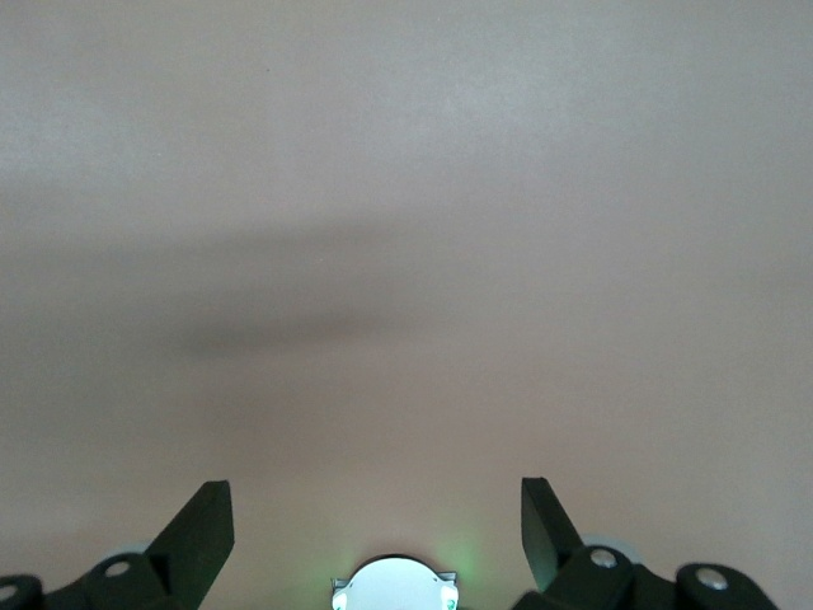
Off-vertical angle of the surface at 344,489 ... 90 deg
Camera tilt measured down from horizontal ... 73 deg
